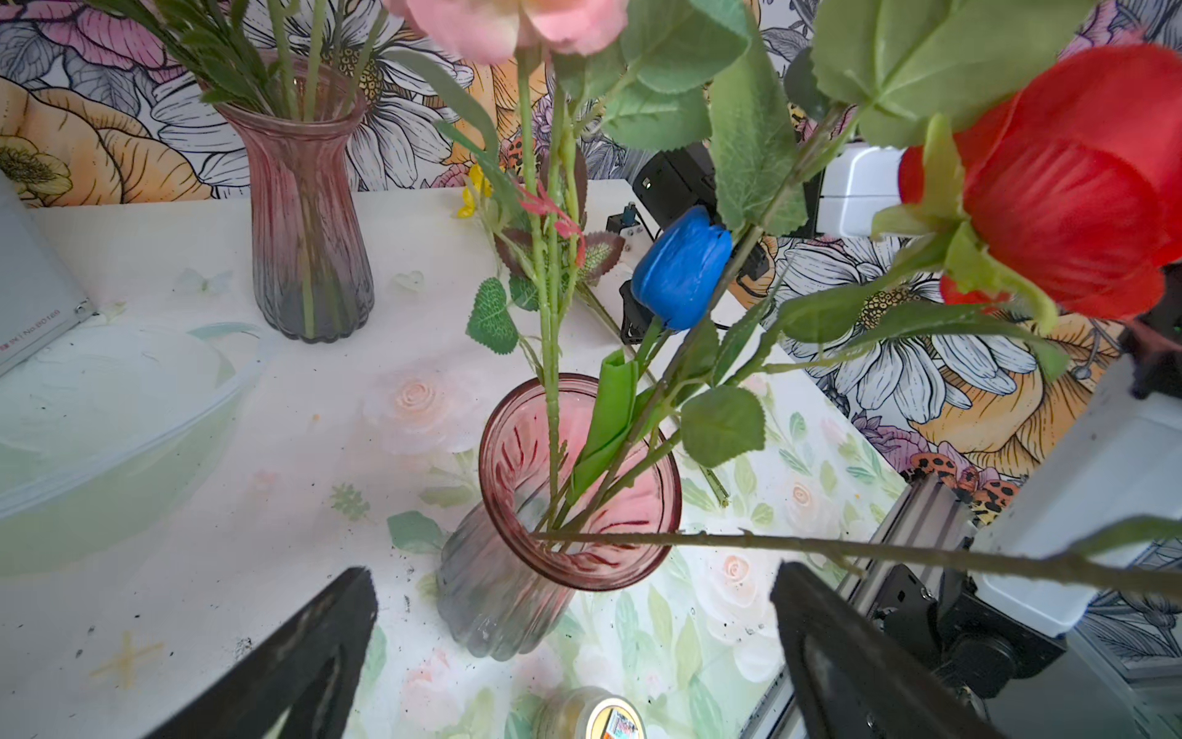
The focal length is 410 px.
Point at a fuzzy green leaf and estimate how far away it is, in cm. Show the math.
Pixel: (654, 121)
Endpoints: (605, 114), (709, 122)
Size in the image = √((709 - 605)² + (122 - 114)²) = 104 px
Physical size ≈ 3.6 cm
Distance = focal length · physical size / size in the image = 410 · 3.6 / 104 = 14.2 cm
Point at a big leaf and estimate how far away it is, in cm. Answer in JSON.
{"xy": [917, 60], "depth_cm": 12.4}
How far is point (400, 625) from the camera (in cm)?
30.6
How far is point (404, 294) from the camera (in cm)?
49.5
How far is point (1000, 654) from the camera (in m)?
0.32
